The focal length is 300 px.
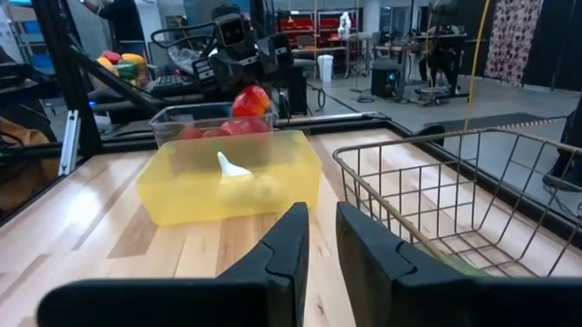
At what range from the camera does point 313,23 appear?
4.524m

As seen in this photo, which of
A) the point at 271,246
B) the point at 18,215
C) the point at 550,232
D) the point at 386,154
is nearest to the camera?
the point at 271,246

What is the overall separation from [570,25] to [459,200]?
5.552 m

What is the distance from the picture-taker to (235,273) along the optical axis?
60 mm

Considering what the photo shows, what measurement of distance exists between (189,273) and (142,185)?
13.9 cm

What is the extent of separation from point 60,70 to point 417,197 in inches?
28.64

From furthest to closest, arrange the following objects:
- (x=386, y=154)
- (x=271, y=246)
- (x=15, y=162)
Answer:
(x=15, y=162) → (x=386, y=154) → (x=271, y=246)

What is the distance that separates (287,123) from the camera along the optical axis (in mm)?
857

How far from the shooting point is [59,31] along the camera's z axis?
60.1cm

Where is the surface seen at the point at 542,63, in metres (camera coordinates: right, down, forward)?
(3.752, -1.492, 4.462)

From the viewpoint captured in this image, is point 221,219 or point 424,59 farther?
point 424,59

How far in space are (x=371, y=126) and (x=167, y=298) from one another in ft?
2.805

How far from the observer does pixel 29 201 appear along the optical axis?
511 millimetres

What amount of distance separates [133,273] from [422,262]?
13.52 inches

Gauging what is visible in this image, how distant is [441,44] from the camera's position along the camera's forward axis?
4368 mm

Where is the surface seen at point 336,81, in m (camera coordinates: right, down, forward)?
(0.737, -1.344, 4.945)

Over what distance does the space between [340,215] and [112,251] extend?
36.3 centimetres

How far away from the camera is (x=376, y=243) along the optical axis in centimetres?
7.3

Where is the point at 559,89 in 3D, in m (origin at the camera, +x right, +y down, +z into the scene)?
(3.999, -1.103, 4.458)

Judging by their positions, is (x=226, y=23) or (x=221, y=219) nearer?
(x=221, y=219)

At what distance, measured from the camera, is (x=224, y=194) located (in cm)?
42.1

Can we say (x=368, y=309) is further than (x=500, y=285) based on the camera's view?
Yes

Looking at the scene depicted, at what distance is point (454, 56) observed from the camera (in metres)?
4.401
